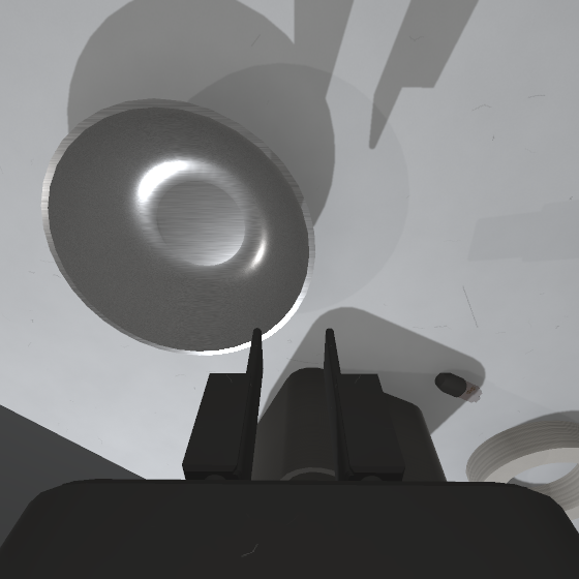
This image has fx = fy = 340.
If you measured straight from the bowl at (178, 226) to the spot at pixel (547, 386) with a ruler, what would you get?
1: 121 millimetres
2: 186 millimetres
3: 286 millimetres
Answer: 3
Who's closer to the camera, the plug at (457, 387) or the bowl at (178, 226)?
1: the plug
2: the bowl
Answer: 2
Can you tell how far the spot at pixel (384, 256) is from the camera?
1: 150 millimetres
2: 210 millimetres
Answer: 2
